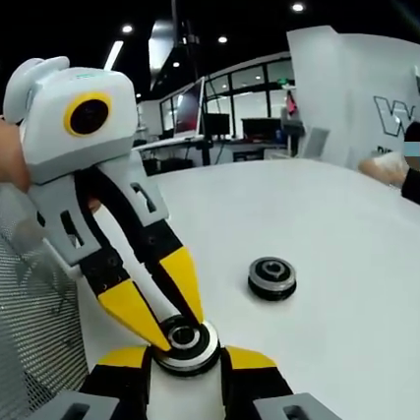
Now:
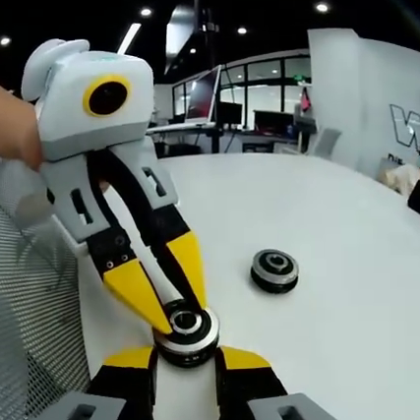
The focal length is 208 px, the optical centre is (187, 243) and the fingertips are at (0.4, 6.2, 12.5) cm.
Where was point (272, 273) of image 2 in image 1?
[270, 281]
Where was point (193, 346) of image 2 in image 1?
[193, 361]
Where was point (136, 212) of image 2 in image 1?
[128, 230]
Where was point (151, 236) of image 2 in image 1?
[145, 253]
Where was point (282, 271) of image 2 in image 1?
[280, 278]
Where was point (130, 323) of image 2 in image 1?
[130, 340]
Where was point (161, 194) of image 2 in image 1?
[152, 210]
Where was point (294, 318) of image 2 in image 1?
[295, 322]
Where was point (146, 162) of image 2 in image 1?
[134, 178]
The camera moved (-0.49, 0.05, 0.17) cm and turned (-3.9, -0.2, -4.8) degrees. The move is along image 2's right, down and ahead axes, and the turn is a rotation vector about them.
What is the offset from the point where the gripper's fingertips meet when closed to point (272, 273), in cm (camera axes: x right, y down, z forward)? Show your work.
Match in image 1: (270, 281)
Lens distortion: small
With the camera's turn undone = (270, 281) rotated by (3.9, 0.2, 4.8) degrees = (267, 273)
Parallax in x = 267 - 272 = -5 px, too small to triangulate
Depth ~ 15.6 cm
Right of the camera ~ 6.9 cm
Down from the camera ~ 2.4 cm
From the fingertips = (right, down, depth) - fingertips = (6.9, 2.4, 15.6) - (0.4, 6.2, 12.5) = (6.5, -3.8, 3.1) cm
Would closing now pinch that exact spot? no
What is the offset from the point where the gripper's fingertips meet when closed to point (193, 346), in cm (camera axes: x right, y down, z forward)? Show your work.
Match in image 1: (193, 361)
Lens distortion: too large to triangulate
Depth ~ 10.8 cm
Right of the camera ~ 0.4 cm
Down from the camera ~ 5.8 cm
From the fingertips = (right, down, depth) - fingertips = (0.4, 5.8, 10.8) - (0.4, 6.2, 12.5) = (0.0, -0.4, -1.7) cm
Would closing now pinch that exact spot? yes
